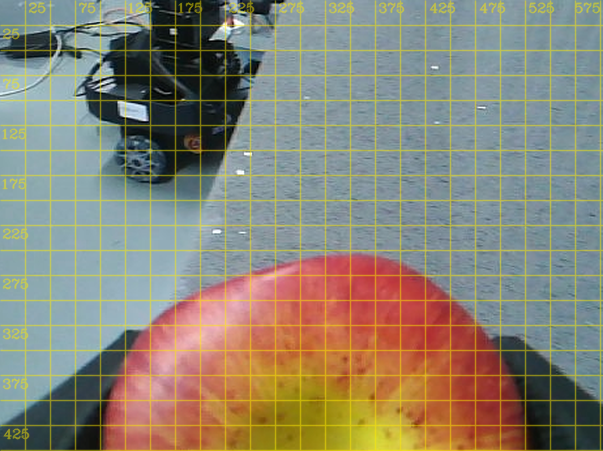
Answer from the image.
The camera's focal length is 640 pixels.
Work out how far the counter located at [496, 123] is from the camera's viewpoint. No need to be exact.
72 centimetres
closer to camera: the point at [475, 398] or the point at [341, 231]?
the point at [475, 398]
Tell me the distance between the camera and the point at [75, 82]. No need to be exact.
238 centimetres
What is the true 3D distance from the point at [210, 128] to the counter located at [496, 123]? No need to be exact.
135 centimetres
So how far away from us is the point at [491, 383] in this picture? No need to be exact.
9 centimetres
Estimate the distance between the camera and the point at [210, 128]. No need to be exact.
196 centimetres
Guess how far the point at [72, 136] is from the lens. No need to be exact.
213 centimetres
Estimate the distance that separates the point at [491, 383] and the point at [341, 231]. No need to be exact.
48 centimetres
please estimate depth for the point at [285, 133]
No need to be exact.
69 centimetres
